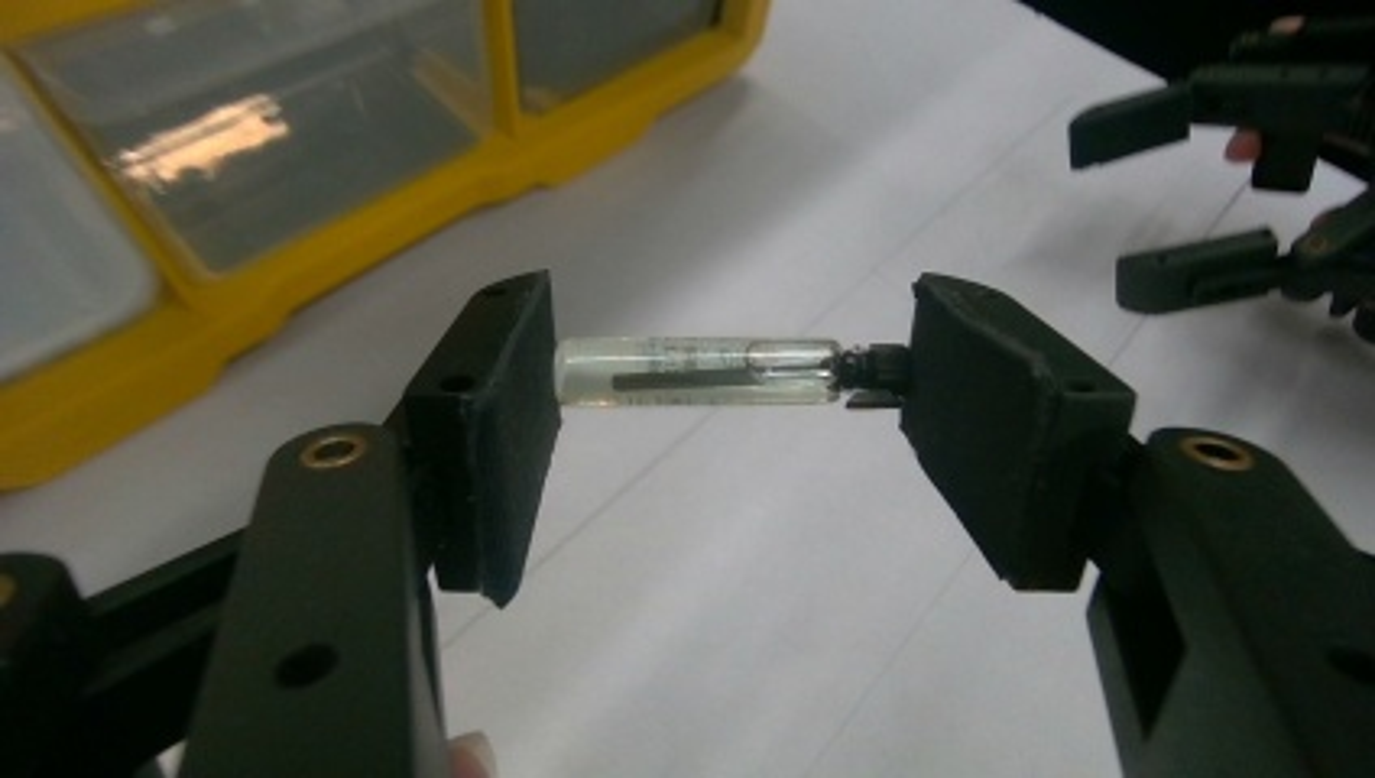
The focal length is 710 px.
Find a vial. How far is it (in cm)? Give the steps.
Position in the image: (614, 371)
Edges: (556, 372), (903, 372)
Span in pixels = 903 − 556 = 347 px
True span ≈ 4.7 cm
Distance = focal length × true span / span in pixels = 710 × 4.7 / 347 = 9.6 cm
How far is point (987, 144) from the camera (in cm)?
34.3
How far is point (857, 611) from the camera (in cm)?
21.2
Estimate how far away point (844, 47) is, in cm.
37.0
